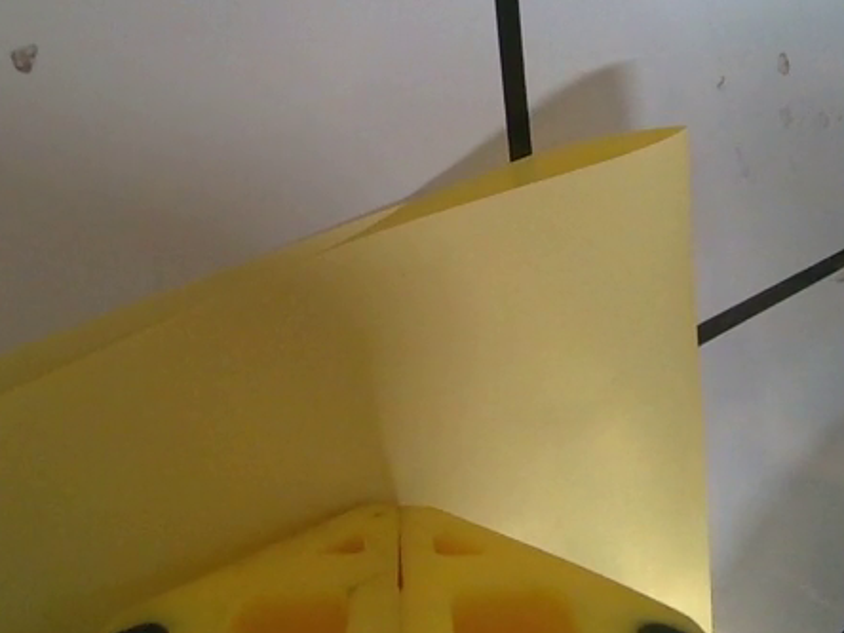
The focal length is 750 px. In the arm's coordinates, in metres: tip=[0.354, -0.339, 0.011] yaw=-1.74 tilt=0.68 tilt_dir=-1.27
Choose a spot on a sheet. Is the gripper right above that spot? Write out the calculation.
Sheet: at (345, 381)
Where the gripper would land: (385, 541)
Error right in the image ≈ -0.008 m
Error up in the image ≈ 0.023 m
Image right, in the arm's axes = (cos(yaw), sin(yaw)) = (cos(-1.74), sin(-1.74)) = (-0.168, -0.986)
Image up, in the arm's axes = (-sin(yaw), cos(yaw)) = (0.986, -0.168)
Move = error right · image right + error up · image up = -0.008 · (-0.168, -0.986) + 0.023 · (0.986, -0.168) = (0.024, 0.004) m
Target = tip + move = (0.354, -0.339) + (0.024, 0.004) = (0.378, -0.335) m
Distance to move = √(0.024² + 0.004²) = 0.024 m
Lined up (within 0.02 m)? 0.024 ≥ 0.02, so no
